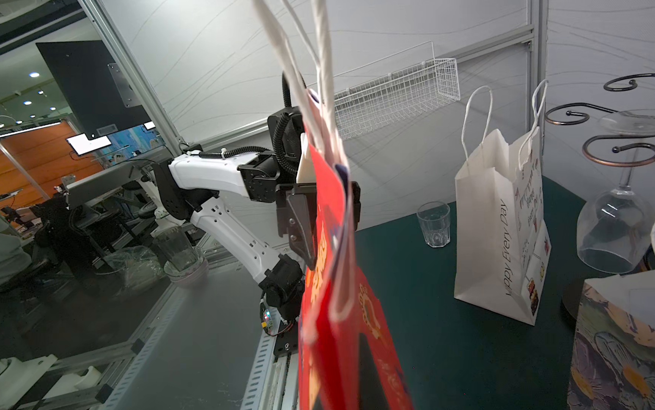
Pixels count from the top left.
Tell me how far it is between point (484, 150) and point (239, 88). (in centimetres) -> 63
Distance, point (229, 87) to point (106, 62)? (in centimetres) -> 34
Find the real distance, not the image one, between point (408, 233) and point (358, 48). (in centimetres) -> 50
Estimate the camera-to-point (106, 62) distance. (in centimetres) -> 75
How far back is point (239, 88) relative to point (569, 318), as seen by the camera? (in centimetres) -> 30
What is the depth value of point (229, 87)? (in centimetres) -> 72
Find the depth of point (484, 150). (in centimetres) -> 47
